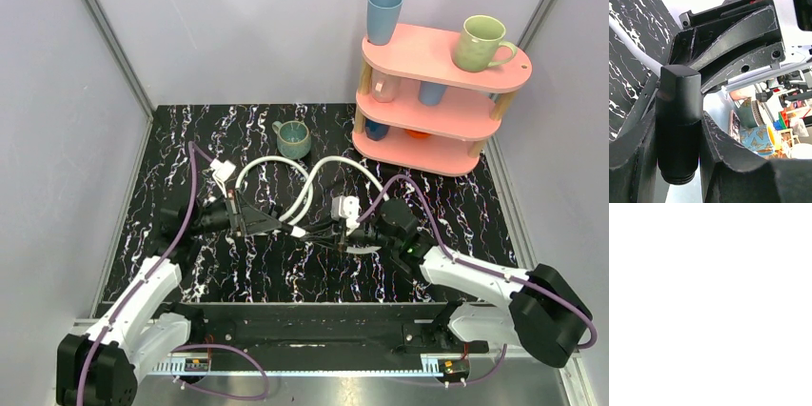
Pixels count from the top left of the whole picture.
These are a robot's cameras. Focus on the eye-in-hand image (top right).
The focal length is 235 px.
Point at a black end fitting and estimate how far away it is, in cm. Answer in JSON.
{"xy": [678, 120], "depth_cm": 11.6}
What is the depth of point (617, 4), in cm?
53.8
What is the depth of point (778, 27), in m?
0.217
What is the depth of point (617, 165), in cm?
6.7
